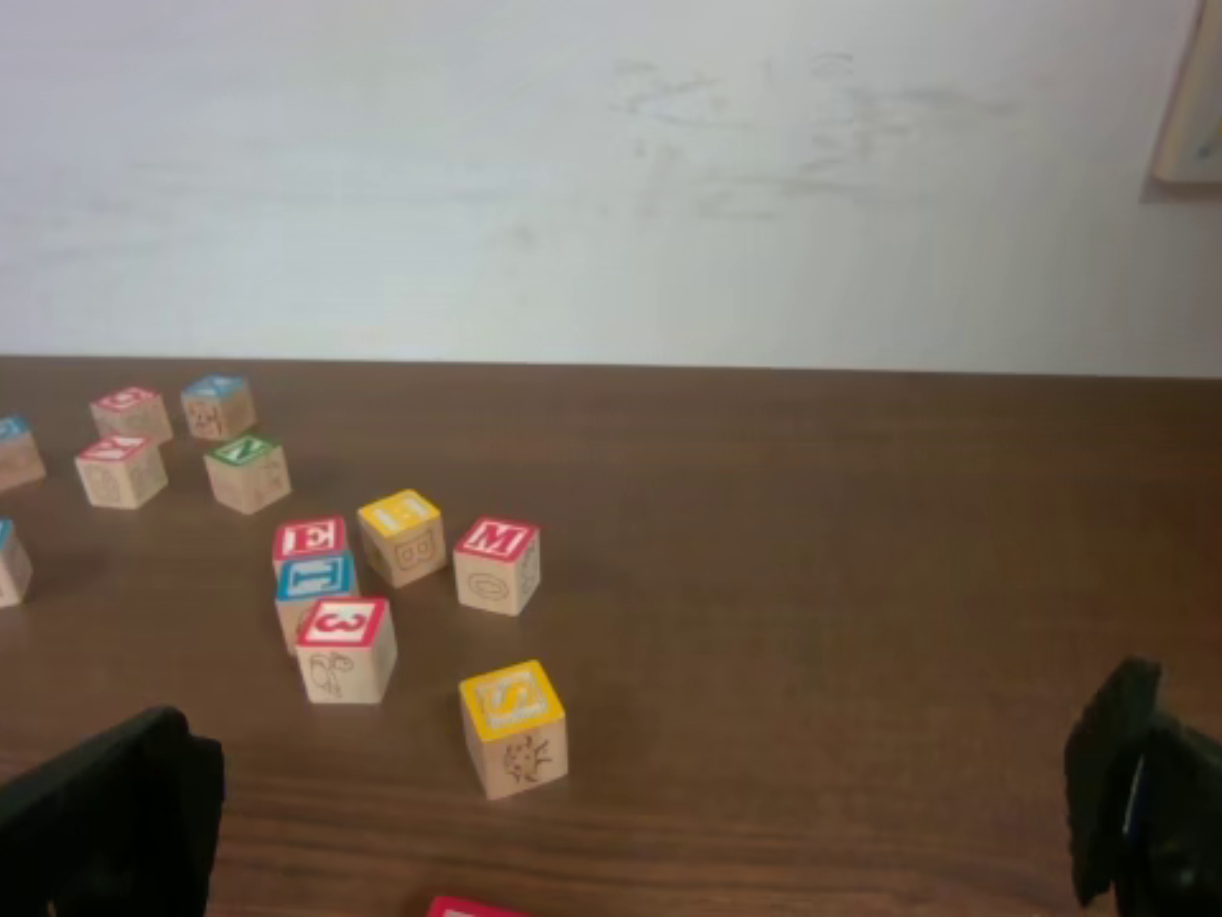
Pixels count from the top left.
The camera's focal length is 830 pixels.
The breadth of the yellow block at x=510, y=699 is about 29 millimeters.
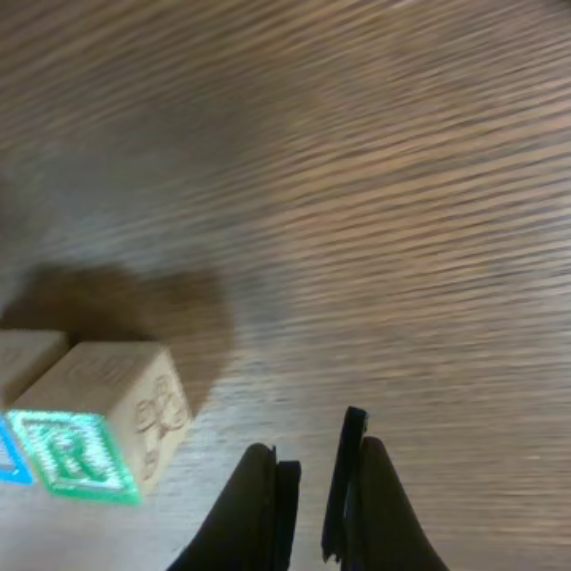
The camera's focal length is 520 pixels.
The breadth of the block at x=100, y=419 is about 45 millimeters.
